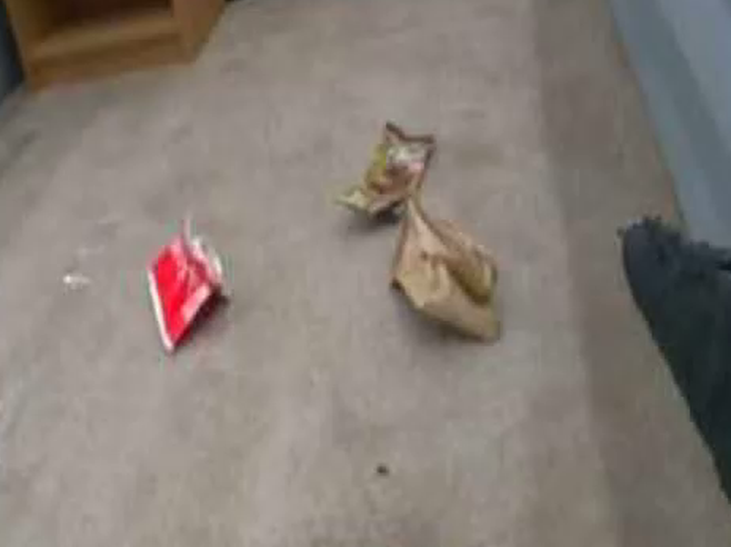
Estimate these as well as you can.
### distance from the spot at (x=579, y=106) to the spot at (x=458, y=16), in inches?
Looks like 15.9 in.

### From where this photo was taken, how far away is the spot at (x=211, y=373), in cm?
85.3 cm or so.

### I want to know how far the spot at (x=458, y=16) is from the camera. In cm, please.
Somewhere near 150.0 cm.

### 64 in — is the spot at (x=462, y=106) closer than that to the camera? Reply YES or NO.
YES

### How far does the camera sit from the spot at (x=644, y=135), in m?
About 1.078 m from the camera.

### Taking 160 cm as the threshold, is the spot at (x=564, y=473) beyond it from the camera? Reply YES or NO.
NO

